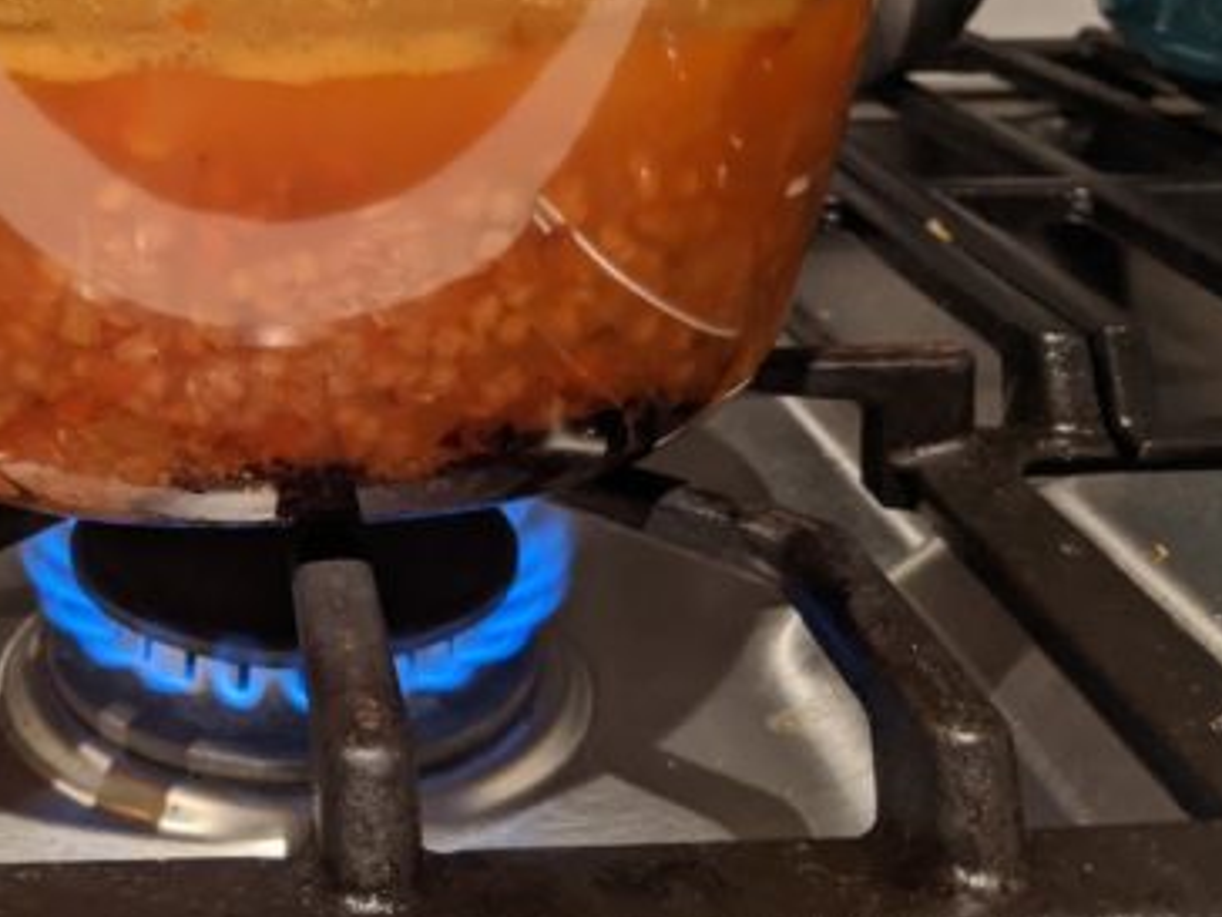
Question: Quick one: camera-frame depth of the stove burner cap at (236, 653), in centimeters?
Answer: Depth: 46.4cm.

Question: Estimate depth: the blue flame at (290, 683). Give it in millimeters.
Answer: The depth is 467mm.

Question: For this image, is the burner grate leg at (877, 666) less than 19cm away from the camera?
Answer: No

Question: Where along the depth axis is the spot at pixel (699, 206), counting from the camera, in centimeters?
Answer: 43.1cm.

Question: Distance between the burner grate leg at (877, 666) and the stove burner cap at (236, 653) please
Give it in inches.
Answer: I'd say 4.3in.

